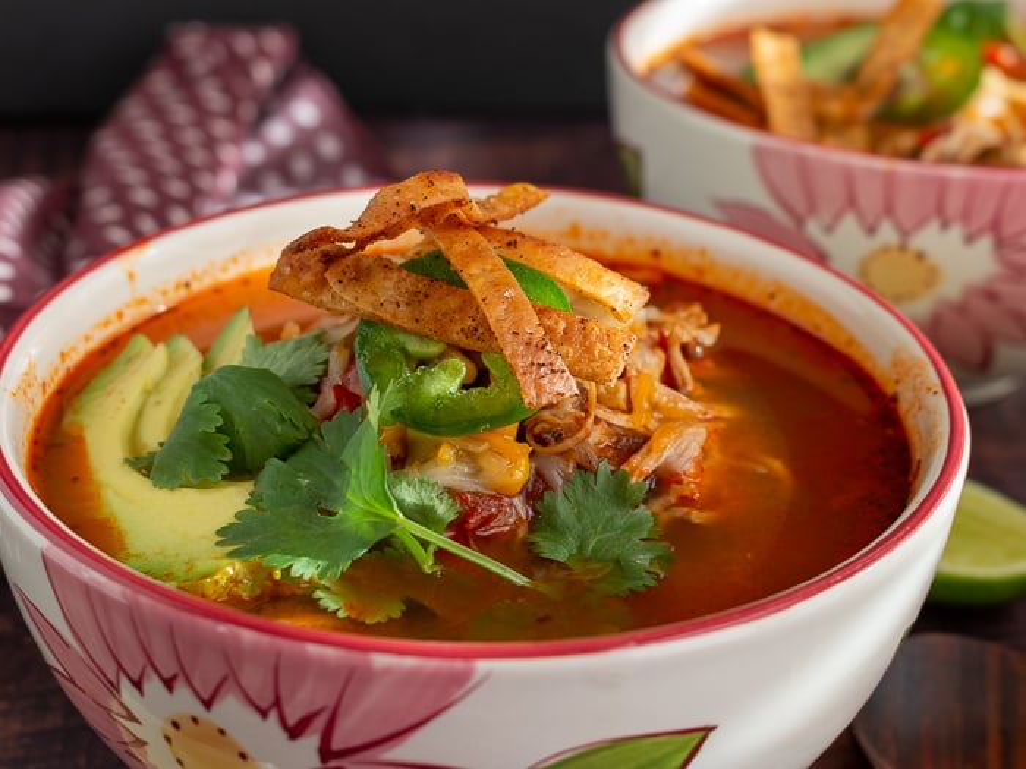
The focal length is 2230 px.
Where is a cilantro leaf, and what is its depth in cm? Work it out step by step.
Pixel: (343, 507)
Endpoints: (241, 510), (525, 580)
Size in the image = √((525 − 241)² + (580 − 510)²) = 292 px
Real size ≈ 4.2 cm
Depth = focal length × real size ÷ size in the image = 2230 × 4.2 ÷ 292 = 32.1 cm
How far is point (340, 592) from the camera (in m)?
0.321
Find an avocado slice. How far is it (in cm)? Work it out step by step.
Pixel: (126, 489)
Endpoints: (117, 358), (188, 580)
Size in the image = √((188 − 117)² + (580 − 358)²) = 233 px
Real size ≈ 3.6 cm
Depth = focal length × real size ÷ size in the image = 2230 × 3.6 ÷ 233 = 34.5 cm
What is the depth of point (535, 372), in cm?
32.4
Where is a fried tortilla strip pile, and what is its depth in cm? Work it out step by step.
Pixel: (484, 277)
Endpoints: (296, 239), (633, 339)
Size in the image = √((633 − 296)² + (339 − 239)²) = 352 px
Real size ≈ 5.3 cm
Depth = focal length × real size ÷ size in the image = 2230 × 5.3 ÷ 352 = 33.6 cm
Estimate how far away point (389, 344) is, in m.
0.342
